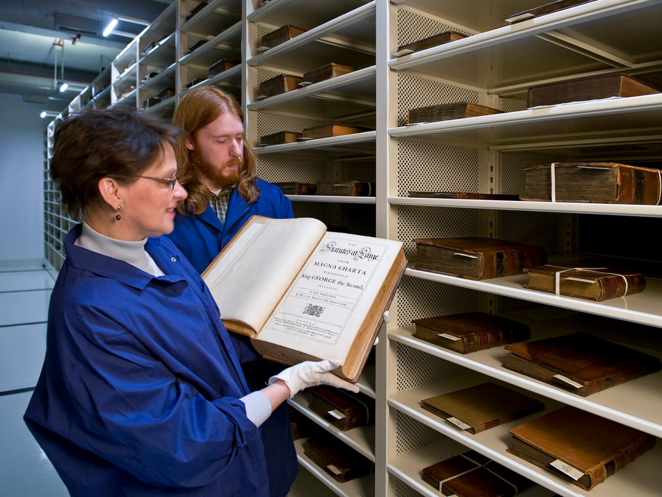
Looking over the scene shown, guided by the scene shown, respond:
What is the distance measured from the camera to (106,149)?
3.09ft

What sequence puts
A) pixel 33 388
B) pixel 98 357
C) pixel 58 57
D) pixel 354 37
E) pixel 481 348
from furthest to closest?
pixel 58 57 > pixel 33 388 > pixel 354 37 > pixel 481 348 > pixel 98 357

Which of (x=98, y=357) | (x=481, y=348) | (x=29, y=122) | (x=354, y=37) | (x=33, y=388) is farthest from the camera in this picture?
(x=29, y=122)

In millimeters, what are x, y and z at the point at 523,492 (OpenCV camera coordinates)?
(662, 836, 1650)

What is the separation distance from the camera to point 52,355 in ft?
3.16

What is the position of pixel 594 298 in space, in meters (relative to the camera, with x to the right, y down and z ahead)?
(0.66, 0.12, 1.20)

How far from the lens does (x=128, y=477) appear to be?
100 cm

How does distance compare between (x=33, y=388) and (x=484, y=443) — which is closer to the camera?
(x=484, y=443)

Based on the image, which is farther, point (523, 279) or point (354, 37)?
point (354, 37)

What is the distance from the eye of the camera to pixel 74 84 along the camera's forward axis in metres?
7.58

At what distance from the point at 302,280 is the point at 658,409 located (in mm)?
938

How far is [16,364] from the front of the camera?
4.28m

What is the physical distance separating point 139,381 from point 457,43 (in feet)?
4.02

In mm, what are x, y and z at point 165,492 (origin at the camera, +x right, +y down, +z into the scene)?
(-347, 510, 1002)

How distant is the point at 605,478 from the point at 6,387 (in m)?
4.22

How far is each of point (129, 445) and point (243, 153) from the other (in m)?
1.20

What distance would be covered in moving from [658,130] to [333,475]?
5.93 feet

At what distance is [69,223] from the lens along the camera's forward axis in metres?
7.46

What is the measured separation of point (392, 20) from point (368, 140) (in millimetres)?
414

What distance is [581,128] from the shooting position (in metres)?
1.56

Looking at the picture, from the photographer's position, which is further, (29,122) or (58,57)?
(29,122)

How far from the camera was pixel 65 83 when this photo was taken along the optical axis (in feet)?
24.4

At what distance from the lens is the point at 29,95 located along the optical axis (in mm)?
8612
